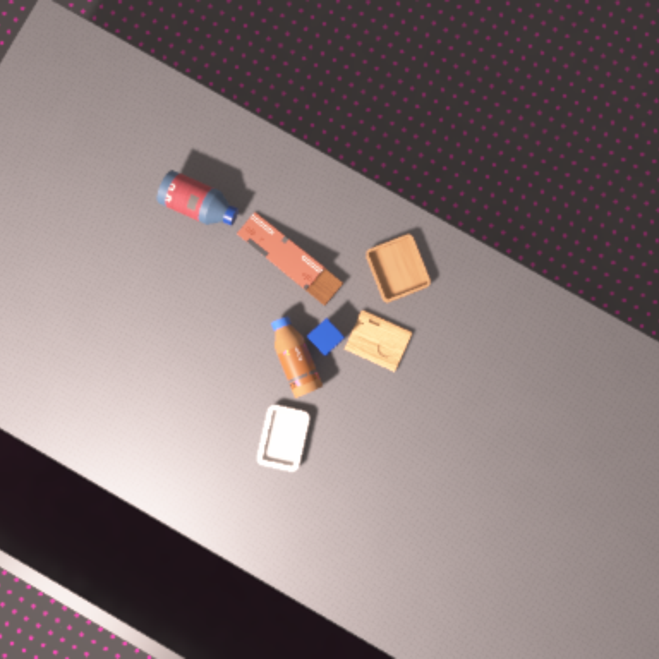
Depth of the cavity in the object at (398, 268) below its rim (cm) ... 1.4 centimeters
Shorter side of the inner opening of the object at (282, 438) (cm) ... 5.4 centimeters
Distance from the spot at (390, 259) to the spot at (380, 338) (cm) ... 13.3 centimeters
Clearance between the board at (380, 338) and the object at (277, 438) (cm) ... 12.1 centimeters
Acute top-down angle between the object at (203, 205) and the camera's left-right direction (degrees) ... 24°
